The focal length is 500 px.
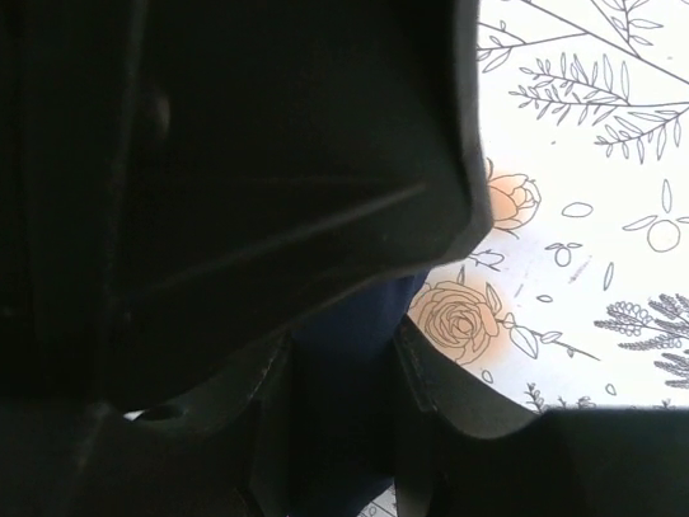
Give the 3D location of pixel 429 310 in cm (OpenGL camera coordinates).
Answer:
(2.6, -1.6, -15.2)

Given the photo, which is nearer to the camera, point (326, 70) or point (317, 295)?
point (326, 70)

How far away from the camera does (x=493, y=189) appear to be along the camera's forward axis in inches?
5.63

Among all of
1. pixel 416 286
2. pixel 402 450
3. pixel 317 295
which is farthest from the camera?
pixel 416 286

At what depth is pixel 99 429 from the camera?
0.034 meters

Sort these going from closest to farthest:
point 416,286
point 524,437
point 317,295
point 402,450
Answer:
point 524,437
point 317,295
point 402,450
point 416,286

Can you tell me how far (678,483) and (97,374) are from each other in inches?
2.16

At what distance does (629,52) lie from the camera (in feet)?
0.432

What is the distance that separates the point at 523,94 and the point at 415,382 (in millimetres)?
90

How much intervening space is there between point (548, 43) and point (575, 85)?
13mm

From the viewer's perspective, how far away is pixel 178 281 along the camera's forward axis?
0.184ft

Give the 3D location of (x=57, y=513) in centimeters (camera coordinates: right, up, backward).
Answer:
(-1.8, -1.6, -3.1)

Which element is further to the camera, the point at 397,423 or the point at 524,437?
the point at 397,423

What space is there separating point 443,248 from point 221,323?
0.040 metres

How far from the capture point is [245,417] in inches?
2.83

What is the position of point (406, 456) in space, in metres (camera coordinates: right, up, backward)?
(0.011, -0.036, -0.090)

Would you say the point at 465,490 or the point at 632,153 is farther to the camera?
the point at 632,153

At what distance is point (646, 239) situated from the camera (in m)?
0.141

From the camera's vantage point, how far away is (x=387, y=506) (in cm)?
16.7

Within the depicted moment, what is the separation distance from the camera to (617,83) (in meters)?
0.134

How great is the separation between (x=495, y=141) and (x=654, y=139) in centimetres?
4.3

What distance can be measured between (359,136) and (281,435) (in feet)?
0.208

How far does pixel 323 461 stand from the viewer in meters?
0.117
